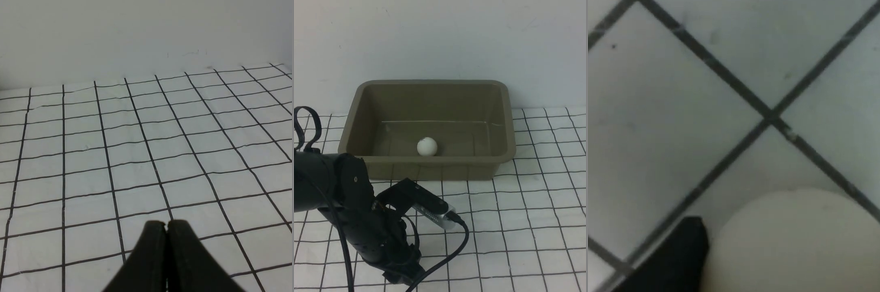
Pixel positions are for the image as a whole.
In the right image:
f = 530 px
Q: How far away does the spot at (x=715, y=130) sit from the point where this was shot, in centimeters? Reply in plain English.
A: Close to 11.7 centimeters.
Q: Quick one: depth of the spot at (x=841, y=274), in centimeters? Reply in plain English.
A: It's about 9.5 centimeters away.
Q: Need depth of the spot at (x=812, y=10) from the camera. Report lengths in centimeters. Reply in plain English.
A: 11.2 centimeters.
